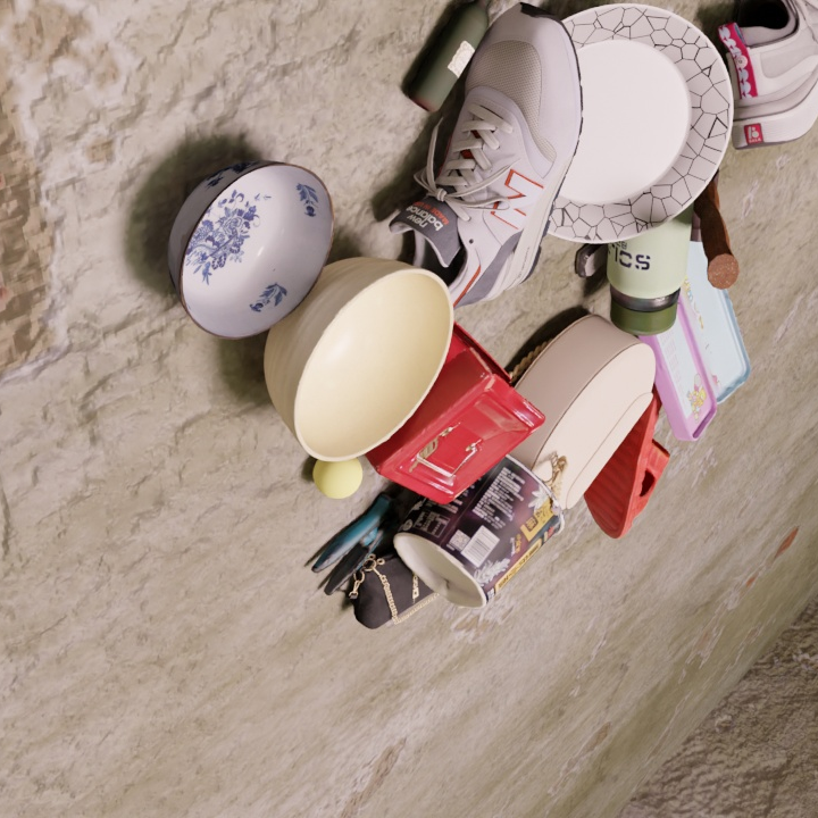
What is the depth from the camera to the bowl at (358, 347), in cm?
73.4
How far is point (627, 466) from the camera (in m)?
1.202
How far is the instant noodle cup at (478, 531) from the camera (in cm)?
96.9
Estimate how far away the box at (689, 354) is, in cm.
115.3
